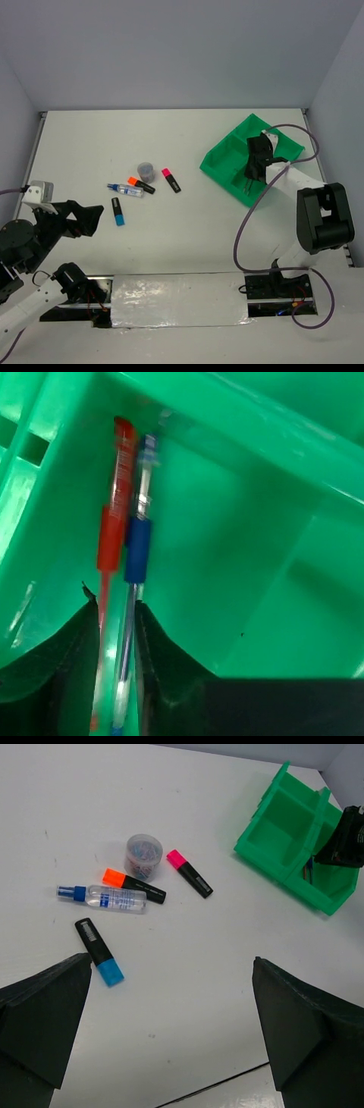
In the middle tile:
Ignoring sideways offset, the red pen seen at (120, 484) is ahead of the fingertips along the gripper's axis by 0.040 meters.
